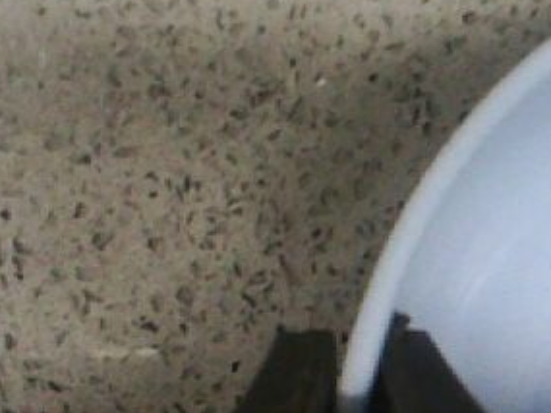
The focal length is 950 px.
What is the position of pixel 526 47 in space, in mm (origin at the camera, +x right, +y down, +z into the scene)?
(46, -29, 170)

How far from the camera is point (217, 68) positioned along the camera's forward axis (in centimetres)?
16.8

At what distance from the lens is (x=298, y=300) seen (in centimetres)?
16.3

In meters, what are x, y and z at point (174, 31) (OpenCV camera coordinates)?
(-0.018, -0.031, 0.168)

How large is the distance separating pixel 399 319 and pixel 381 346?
0.40 inches

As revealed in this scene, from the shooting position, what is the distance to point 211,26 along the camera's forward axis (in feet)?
0.55

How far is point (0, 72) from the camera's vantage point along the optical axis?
0.545 feet

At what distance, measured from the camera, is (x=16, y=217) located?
0.16m

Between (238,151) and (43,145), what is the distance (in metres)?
0.03

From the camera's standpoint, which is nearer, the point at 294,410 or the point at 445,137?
the point at 294,410

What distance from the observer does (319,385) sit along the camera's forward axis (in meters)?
0.10

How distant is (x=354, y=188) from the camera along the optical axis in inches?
6.54

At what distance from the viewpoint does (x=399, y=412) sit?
0.10m

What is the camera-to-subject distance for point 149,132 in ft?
0.54

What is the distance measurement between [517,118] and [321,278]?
0.166ft

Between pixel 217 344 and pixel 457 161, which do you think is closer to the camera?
pixel 457 161

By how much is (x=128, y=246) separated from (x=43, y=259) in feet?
0.05

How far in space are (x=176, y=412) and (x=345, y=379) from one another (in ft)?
0.18

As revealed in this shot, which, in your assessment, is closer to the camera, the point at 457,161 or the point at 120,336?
the point at 457,161

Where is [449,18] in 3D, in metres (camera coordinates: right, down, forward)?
(0.032, -0.034, 0.171)
